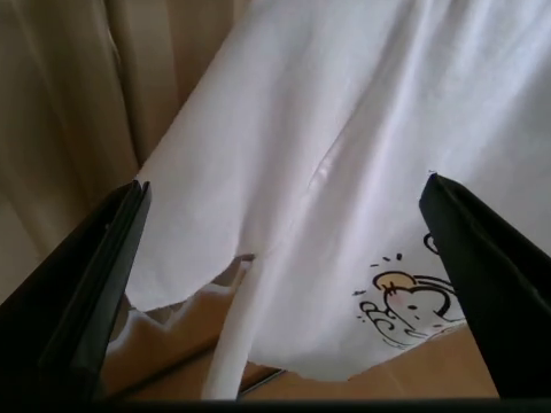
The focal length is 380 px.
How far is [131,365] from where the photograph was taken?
1.155m

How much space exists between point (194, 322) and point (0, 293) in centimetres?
59.7

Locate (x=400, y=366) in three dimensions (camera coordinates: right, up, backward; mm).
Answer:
(403, -520, -1227)

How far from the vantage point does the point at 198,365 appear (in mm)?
1187

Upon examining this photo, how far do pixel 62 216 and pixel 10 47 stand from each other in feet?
1.212

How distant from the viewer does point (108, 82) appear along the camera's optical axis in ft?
1.971

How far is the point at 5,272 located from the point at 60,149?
0.361m

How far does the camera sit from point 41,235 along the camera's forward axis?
77.9cm

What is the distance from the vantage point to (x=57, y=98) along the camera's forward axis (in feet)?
1.911

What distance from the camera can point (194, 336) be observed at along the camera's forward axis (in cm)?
124.0

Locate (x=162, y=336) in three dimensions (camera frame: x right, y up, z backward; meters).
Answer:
(-0.377, -0.433, -1.223)

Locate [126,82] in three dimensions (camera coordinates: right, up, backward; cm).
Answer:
(-24.8, 20.8, -61.0)

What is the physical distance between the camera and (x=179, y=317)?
4.115 feet

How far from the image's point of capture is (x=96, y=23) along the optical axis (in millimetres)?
533

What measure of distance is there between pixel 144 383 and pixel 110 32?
1017 millimetres

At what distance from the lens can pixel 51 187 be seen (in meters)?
0.701

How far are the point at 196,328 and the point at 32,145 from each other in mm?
836
